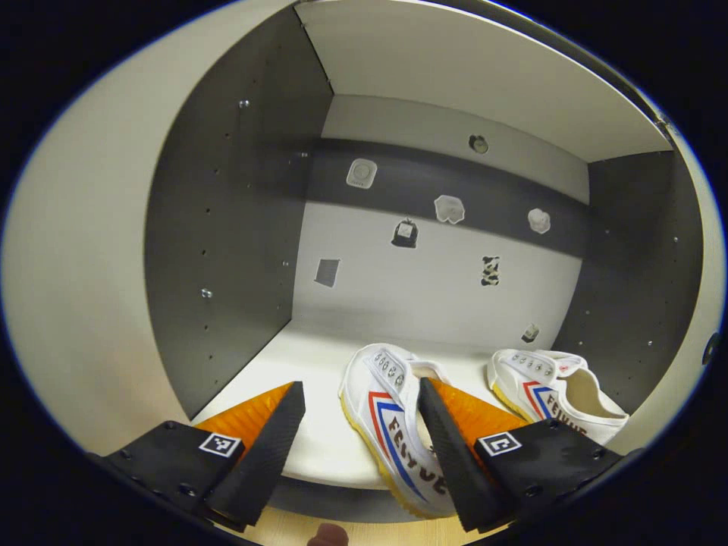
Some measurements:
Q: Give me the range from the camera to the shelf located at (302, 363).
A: approximately 26.7 centimeters
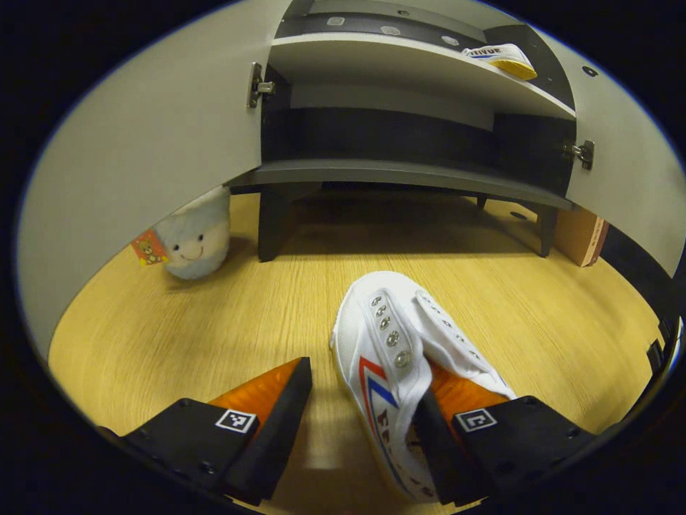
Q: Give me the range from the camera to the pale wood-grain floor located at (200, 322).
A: approximately 18.4 centimeters
